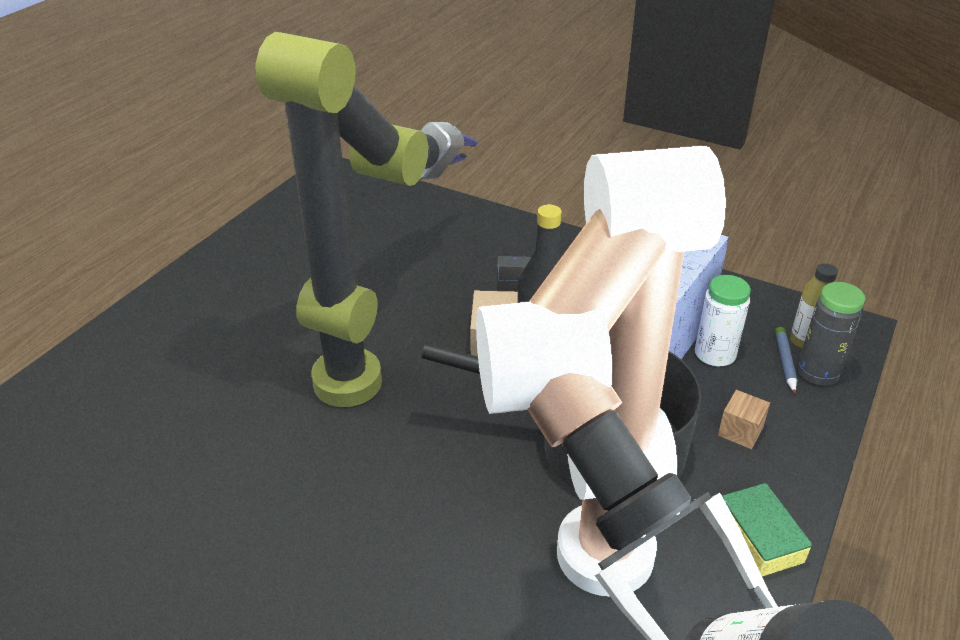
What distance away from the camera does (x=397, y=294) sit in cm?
148.2

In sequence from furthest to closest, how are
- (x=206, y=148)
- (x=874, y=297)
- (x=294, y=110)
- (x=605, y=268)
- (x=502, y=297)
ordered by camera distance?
(x=206, y=148) > (x=874, y=297) > (x=502, y=297) > (x=294, y=110) > (x=605, y=268)

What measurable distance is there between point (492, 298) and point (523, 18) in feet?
12.679

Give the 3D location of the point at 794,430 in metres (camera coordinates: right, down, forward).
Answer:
(0.442, 0.155, 1.239)

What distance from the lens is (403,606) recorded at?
102.8 centimetres

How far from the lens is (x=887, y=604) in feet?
6.775

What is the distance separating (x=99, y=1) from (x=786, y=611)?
5526 millimetres

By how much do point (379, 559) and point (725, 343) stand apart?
59.5 centimetres

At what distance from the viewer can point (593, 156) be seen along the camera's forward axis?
2.477 ft

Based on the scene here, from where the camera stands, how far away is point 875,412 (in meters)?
2.544

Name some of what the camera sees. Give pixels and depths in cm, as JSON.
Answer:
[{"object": "cube", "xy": [743, 419], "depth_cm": 119.0}, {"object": "sponge", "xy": [767, 529], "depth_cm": 106.4}]

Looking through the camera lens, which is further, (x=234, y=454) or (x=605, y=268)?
(x=234, y=454)

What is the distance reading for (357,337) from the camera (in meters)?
1.208

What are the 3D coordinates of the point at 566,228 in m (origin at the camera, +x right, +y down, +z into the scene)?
(0.160, -0.169, 1.631)

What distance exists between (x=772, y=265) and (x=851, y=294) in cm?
194.3

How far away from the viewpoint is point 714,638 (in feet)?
2.124

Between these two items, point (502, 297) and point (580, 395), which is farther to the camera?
point (502, 297)

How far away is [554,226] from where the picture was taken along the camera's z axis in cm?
112.4
